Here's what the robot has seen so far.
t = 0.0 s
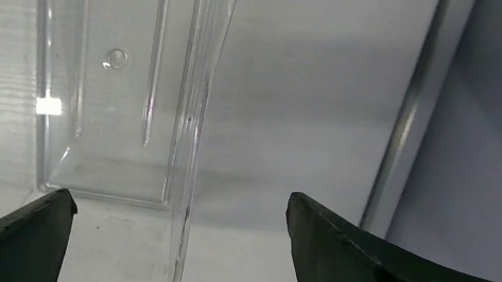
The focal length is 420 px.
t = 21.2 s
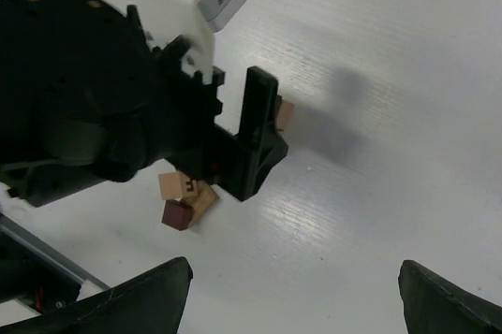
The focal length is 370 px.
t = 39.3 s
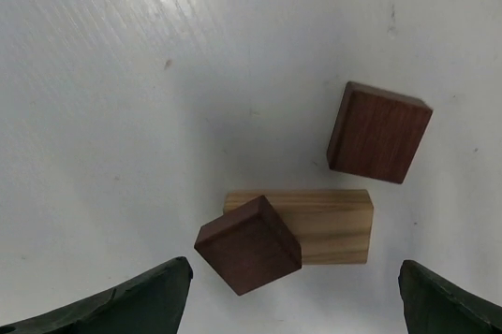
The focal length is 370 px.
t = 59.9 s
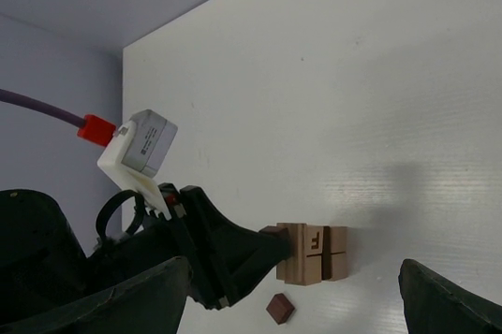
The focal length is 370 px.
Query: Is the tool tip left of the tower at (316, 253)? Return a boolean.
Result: true
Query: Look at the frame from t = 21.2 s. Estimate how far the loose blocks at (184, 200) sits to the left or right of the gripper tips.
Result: 141 mm left or so.
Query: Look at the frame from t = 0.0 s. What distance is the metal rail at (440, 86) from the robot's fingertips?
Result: It measures 126 mm.
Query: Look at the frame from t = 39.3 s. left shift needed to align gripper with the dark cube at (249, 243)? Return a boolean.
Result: true
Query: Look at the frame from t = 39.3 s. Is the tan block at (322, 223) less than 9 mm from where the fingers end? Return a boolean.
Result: false
